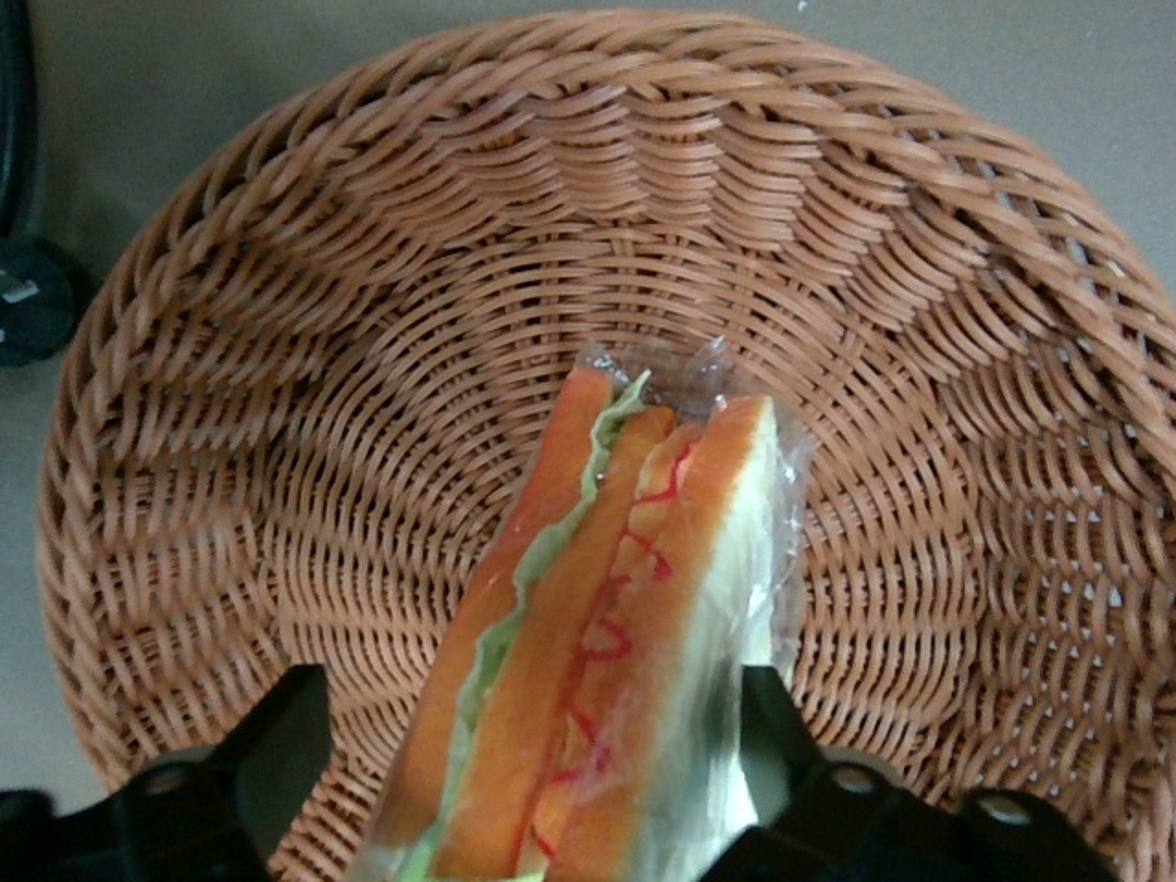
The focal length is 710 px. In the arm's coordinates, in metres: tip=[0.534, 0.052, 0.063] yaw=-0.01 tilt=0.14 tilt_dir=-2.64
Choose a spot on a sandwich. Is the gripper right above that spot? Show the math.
Sandwich: pixel (625, 588)
Where the gripper would land: (572, 586)
Gap right in the picture ≈ 0.022 m
Gap up in the picture ≈ 0.034 m
Picture right, in the arm's axes = (cos(yaw), sin(yaw)) = (cos(-0.01), sin(-0.01)) = (1.000, -0.010)
Picture up, in the arm's axes = (-sin(yaw), cos(yaw)) = (0.010, 1.000)
Move = gap right * picture right + gap up * picture up = 0.022 * (1.000, -0.010) + 0.034 * (0.010, 1.000) = (0.022, 0.034) m
Goal = tip + move = (0.534, 0.052) + (0.022, 0.034) = (0.556, 0.086) m
Length of the move = sqrt(0.022^2 + 0.034^2) = 0.040 m
Lined up (within 0.02 m)? 0.040 >= 0.02, so no
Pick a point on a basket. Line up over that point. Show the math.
Basket: pixel (370, 368)
Where the gripper would land: (572, 586)
Gap right in the picture ≈ -0.058 m
Gap up in the picture ≈ 0.064 m
Picture right, in the arm's axes = (cos(yaw), sin(yaw)) = (cos(-0.01), sin(-0.01)) = (1.000, -0.010)
Picture up, in the arm's axes = (-sin(yaw), cos(yaw)) = (0.010, 1.000)
Move = gap right * picture right + gap up * picture up = -0.058 * (1.000, -0.010) + 0.064 * (0.010, 1.000) = (-0.057, 0.065) m
Goal = tip + move = (0.534, 0.052) + (-0.057, 0.065) = (0.477, 0.117) m
Length of the move = sqrt((-0.057)^2 + 0.065^2) = 0.086 m
Lined up before moving (within 0.02 m)? 0.086 >= 0.02, so no
